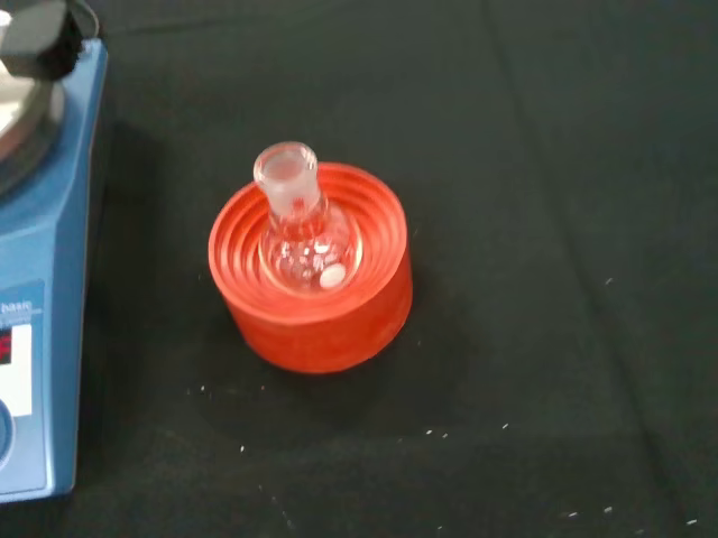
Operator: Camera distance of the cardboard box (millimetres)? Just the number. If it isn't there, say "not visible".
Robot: not visible
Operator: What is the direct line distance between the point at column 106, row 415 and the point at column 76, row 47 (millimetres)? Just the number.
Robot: 177
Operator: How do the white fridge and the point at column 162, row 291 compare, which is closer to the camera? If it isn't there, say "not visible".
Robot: not visible
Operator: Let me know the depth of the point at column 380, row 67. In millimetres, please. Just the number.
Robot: 457
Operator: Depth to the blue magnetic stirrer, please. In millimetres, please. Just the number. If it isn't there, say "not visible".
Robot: 308
